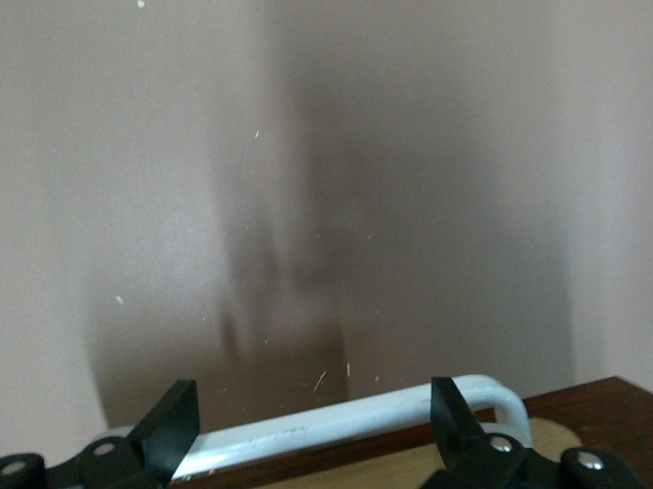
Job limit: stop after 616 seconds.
Where along the depth axis is the handle at pixel x=347, y=420, counting from the camera, in inches? Round it.
Maybe 6 inches.
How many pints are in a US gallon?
8 pints
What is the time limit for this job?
616 seconds
Say the depth of pixel x=80, y=388. Use inches. Round it.
The camera is 11 inches from pixel x=80, y=388.
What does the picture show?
Two black gripper fingers are near a pale, bent metal bar along a brown wooden edge, with a shiny, scuffed grey-brown surface behind.
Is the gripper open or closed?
Open
